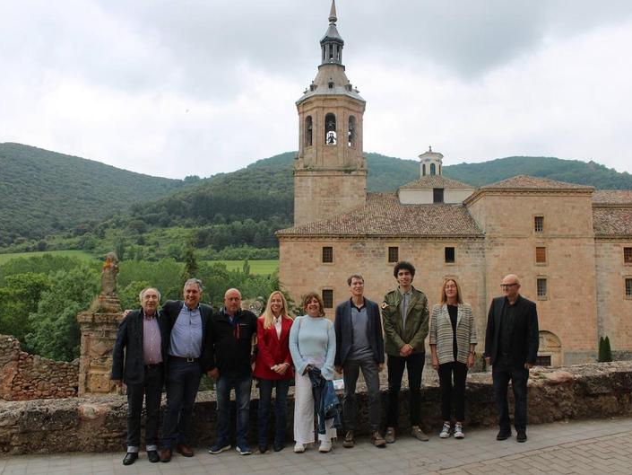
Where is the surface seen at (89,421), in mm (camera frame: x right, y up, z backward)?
(-2145, -1737, -4757)

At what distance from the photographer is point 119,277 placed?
4406cm

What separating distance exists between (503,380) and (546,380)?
0.87m

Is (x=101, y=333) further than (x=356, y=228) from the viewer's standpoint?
No

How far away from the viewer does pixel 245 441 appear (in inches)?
187

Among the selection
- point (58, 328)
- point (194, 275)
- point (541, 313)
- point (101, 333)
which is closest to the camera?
point (101, 333)

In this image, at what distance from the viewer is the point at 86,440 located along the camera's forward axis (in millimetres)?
4730

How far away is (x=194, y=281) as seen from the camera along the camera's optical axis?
5078 millimetres

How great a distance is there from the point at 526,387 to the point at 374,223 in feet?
68.7

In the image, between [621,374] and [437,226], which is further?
[437,226]

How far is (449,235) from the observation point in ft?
82.9

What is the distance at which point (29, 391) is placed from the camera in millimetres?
10693

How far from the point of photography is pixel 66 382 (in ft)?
35.6

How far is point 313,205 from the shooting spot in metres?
29.5

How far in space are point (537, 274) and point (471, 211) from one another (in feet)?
15.4

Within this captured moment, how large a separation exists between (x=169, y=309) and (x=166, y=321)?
0.13m

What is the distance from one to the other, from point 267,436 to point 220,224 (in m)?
70.5

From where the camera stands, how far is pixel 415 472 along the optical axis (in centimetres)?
415

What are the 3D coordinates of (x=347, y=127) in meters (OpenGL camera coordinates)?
(1.84, 6.41, -29.67)

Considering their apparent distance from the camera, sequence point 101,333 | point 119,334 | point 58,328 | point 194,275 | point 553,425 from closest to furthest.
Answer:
point 119,334 → point 553,425 → point 101,333 → point 58,328 → point 194,275

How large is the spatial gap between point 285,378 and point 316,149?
83.2ft

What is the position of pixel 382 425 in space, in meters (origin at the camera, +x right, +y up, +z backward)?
(0.70, -1.98, -5.36)

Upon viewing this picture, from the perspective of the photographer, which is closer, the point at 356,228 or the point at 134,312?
the point at 134,312
